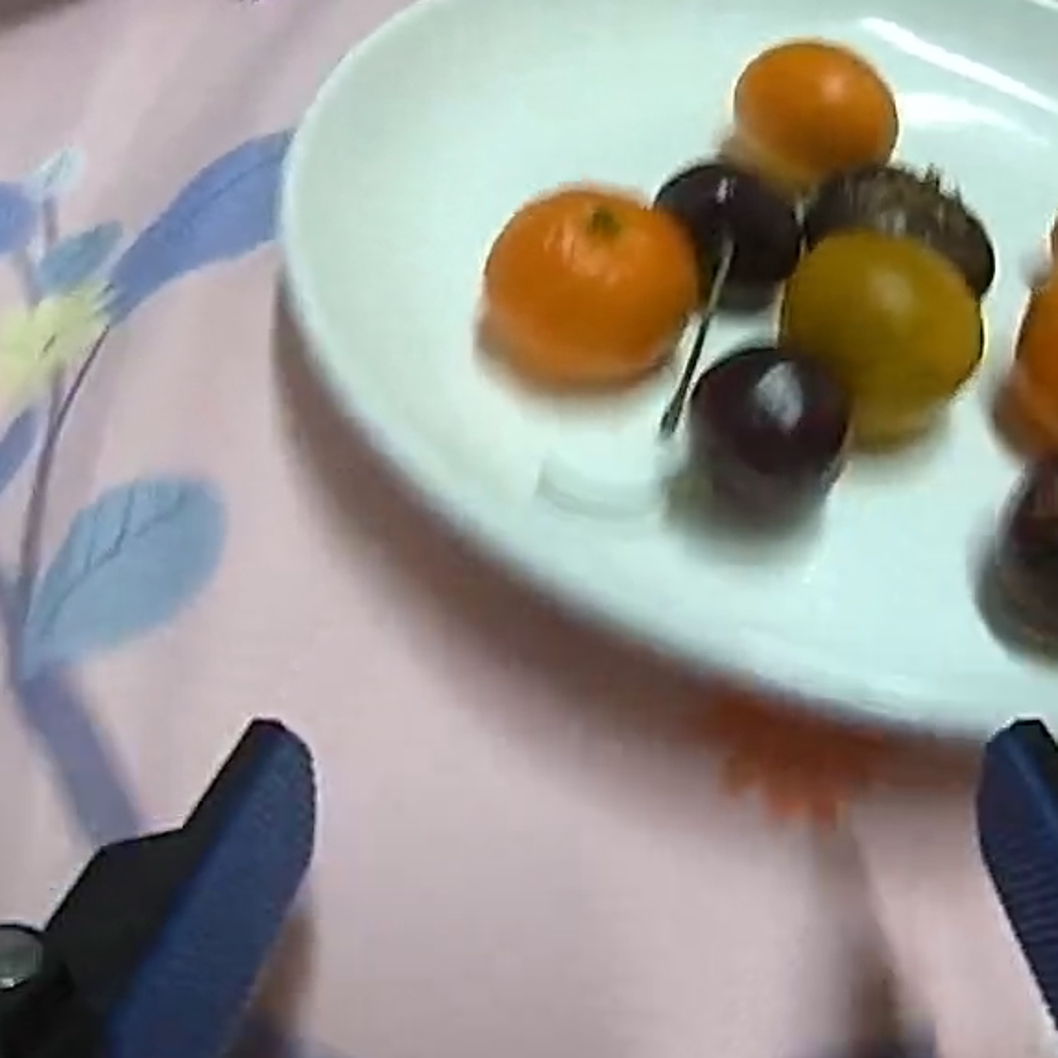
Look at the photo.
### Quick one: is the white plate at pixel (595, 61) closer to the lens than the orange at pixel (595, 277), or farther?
farther

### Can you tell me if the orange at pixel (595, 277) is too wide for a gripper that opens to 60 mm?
no

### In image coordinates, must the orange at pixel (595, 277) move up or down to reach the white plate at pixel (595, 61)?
up

